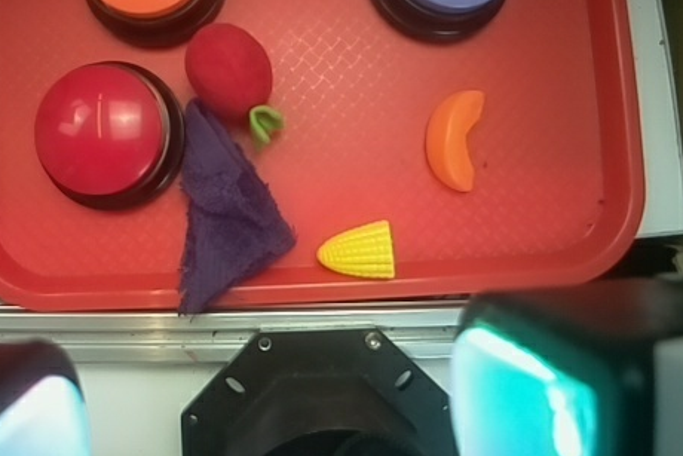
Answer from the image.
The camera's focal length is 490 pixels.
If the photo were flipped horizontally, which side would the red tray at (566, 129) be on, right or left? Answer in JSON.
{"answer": "left"}
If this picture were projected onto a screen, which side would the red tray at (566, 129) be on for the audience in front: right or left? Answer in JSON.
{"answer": "right"}
